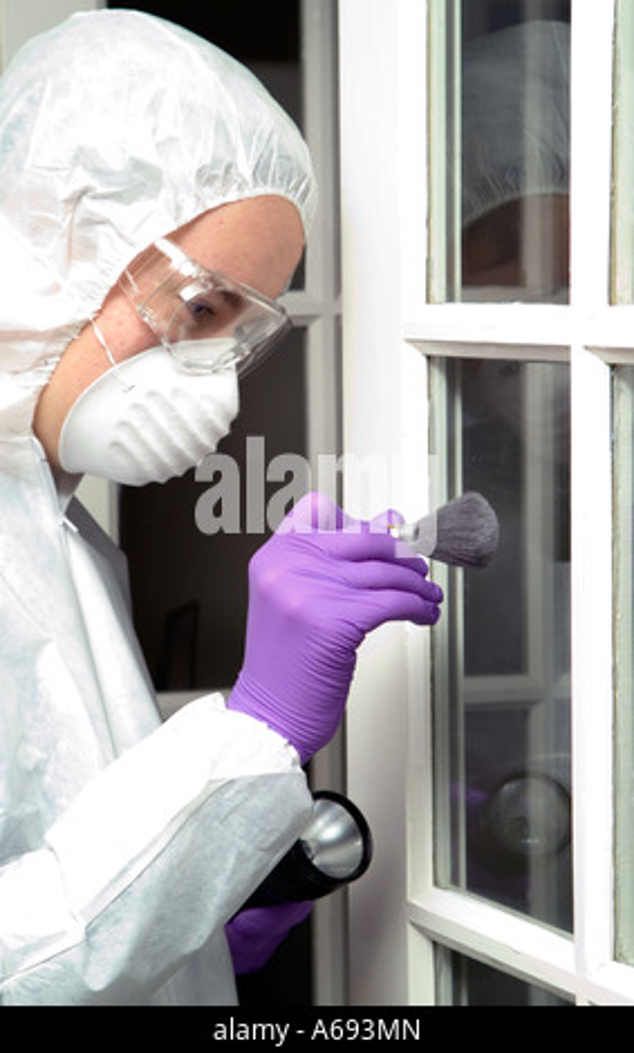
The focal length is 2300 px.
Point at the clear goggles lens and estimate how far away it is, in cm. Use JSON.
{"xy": [202, 312], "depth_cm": 156.3}
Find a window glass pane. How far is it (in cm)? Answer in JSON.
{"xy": [505, 637], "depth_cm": 158.9}
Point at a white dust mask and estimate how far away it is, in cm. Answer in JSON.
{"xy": [146, 420], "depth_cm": 156.7}
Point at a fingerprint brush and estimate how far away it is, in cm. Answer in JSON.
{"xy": [455, 532], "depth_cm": 151.0}
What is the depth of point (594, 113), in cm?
141.4
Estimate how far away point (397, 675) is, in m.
1.653
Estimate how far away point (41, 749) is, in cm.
154.6
